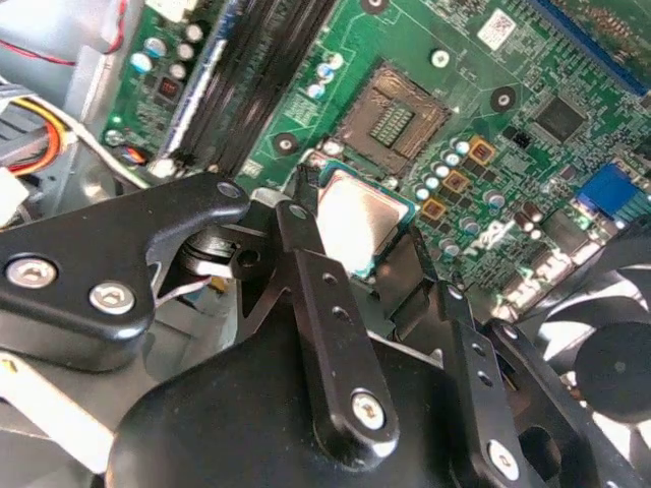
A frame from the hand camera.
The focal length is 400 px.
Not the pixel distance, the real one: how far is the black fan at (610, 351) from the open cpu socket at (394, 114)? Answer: 132 mm.
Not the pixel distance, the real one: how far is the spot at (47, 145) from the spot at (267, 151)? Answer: 97 mm.
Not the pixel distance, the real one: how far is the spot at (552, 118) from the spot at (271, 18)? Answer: 138 mm.
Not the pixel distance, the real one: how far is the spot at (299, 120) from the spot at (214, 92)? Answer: 41 mm.
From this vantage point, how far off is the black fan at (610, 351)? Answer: 147 mm.
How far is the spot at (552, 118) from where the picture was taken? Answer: 190 mm.
